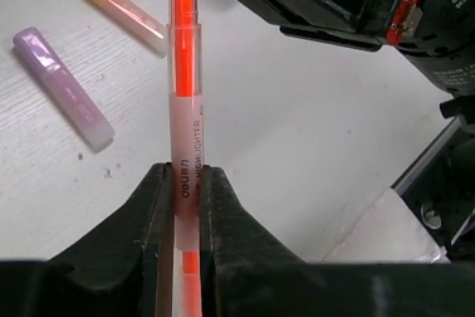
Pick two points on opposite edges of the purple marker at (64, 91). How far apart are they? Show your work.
Real size ~ 11.9 cm
Edge pixels: (20, 33), (106, 144)
Size in pixels = sqrt((106 - 20)**2 + (144 - 33)**2) = 140 px
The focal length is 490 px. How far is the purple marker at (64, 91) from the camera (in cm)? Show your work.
Distance from the camera = focal length * real size / size in pixels = 490 * 11.9 / 140 = 41.6 cm
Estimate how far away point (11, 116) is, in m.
0.401
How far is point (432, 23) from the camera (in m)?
0.199
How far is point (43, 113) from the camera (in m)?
0.412
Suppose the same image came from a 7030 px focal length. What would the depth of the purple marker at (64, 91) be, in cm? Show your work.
Distance from the camera = focal length * real size / size in pixels = 7030 * 11.9 / 140 = 597.5 cm
